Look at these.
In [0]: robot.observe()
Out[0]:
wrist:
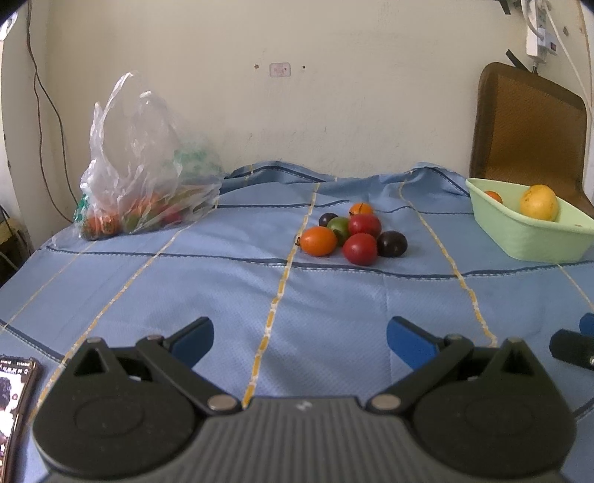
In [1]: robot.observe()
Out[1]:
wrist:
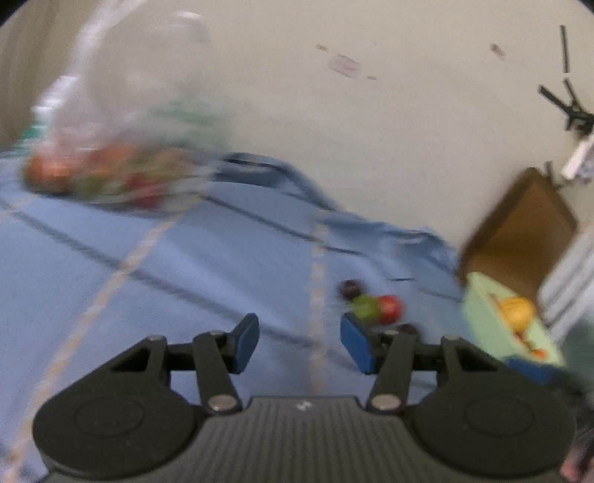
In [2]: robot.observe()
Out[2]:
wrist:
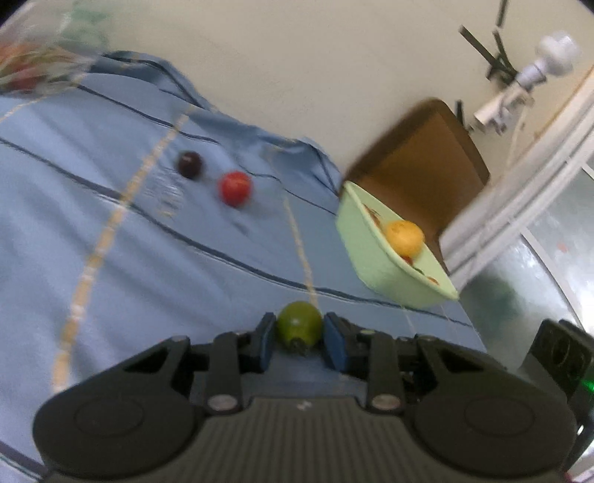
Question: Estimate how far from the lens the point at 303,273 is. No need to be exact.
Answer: Approximately 9 inches.

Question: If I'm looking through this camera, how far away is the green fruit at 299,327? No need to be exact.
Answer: 6 inches, roughly.

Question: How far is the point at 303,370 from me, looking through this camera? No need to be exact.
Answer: I'd estimate 6 inches.

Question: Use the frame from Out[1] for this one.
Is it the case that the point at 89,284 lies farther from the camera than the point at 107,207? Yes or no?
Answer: no

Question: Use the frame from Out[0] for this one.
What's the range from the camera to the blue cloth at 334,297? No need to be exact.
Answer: Close to 8 inches.

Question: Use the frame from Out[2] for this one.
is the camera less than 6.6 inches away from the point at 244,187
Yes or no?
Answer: no

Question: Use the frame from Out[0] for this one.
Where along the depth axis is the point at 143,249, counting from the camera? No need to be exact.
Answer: The point at 143,249 sits about 11 inches away.

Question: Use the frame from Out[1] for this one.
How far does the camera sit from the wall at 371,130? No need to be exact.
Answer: I'd say 14 inches.

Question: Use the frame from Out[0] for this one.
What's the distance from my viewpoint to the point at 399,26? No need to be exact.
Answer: About 12 inches.

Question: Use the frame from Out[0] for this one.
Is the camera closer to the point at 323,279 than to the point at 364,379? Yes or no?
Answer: no

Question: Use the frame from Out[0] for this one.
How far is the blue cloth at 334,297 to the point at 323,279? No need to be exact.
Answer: About 1 inch.

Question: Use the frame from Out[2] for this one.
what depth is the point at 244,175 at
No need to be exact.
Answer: Somewhere near 9 inches.

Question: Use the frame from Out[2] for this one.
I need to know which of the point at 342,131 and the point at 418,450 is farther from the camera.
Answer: The farther one is the point at 342,131.

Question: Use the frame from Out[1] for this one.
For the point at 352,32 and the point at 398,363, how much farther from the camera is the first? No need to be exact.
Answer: 7 inches, approximately.

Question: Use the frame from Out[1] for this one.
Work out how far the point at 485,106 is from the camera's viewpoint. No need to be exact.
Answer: I'd say 12 inches.

